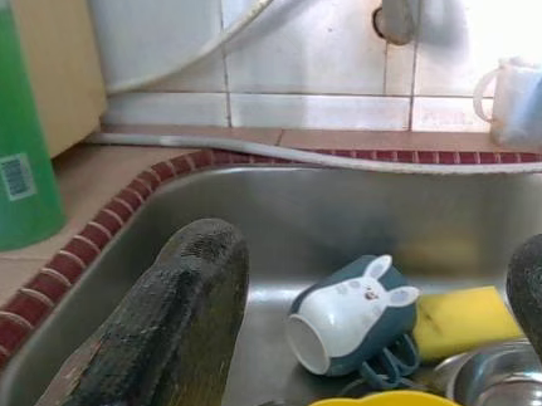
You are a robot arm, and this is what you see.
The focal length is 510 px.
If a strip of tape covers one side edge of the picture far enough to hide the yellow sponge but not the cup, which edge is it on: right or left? right
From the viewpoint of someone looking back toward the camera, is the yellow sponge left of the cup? yes
